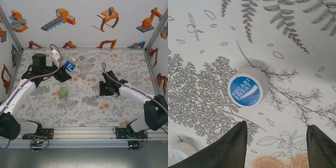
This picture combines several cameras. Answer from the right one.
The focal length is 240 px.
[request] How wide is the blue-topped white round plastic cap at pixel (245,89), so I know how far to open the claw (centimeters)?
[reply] Around 3.3 cm across.
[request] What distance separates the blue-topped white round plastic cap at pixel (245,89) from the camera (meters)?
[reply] It's 0.178 m away.
